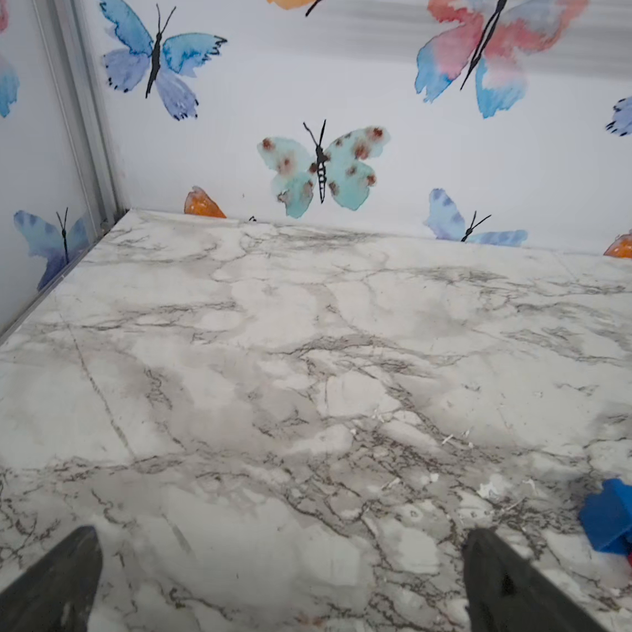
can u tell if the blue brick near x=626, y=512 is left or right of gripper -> right
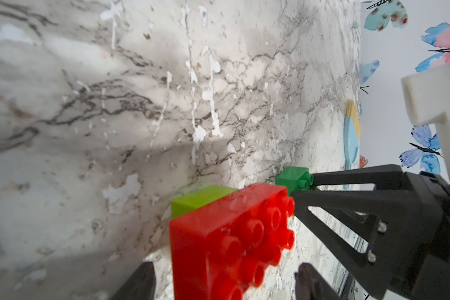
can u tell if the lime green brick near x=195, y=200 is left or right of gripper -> left
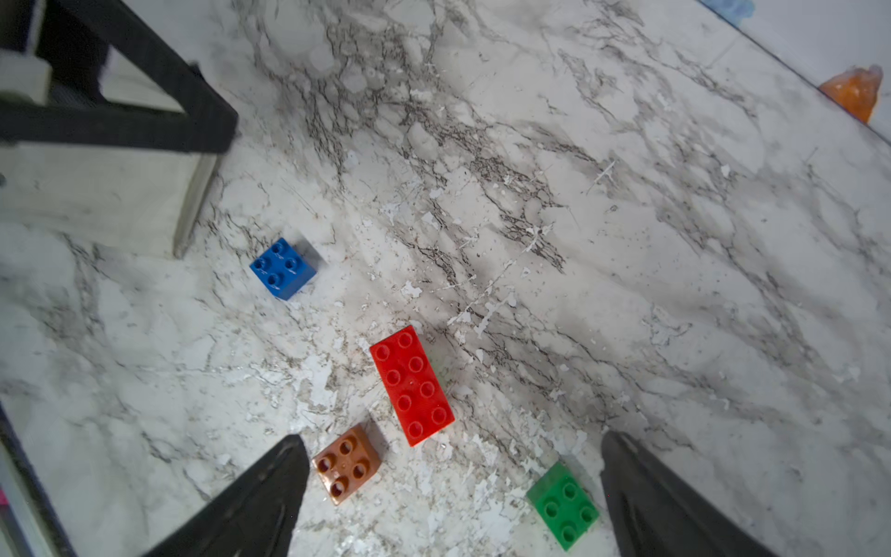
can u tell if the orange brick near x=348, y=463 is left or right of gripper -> left
